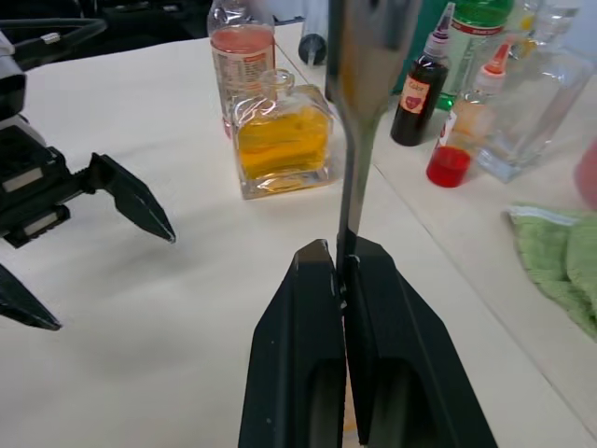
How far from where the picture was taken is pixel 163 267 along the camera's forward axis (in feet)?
1.002

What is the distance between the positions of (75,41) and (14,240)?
0.384ft

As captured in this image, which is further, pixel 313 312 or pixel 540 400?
pixel 540 400

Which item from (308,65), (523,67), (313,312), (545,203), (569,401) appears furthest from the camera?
(308,65)

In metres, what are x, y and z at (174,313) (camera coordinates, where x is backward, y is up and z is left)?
(-0.280, -0.071, 0.095)

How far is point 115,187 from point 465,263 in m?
0.282

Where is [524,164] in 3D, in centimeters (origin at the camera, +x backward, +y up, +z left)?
(-38.5, 6.0, -24.0)

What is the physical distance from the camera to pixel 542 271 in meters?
0.300

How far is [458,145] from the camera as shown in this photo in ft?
1.146

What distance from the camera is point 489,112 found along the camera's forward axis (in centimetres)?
32.6

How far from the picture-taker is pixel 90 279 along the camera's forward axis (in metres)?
0.294

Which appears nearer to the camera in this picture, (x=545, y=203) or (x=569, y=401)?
(x=569, y=401)

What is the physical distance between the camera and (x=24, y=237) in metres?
0.210

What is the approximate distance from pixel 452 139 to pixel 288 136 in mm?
157

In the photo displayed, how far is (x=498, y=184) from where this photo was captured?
1.261 ft

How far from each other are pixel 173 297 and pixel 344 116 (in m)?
0.256

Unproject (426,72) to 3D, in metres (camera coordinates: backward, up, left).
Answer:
(-0.356, 0.145, -0.125)

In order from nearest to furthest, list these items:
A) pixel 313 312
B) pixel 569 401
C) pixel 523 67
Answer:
pixel 313 312
pixel 569 401
pixel 523 67

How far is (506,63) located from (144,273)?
1.136 feet

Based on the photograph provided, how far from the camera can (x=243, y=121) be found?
0.311 m

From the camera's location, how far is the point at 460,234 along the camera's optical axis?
33.9 cm

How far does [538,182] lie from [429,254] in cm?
16.9
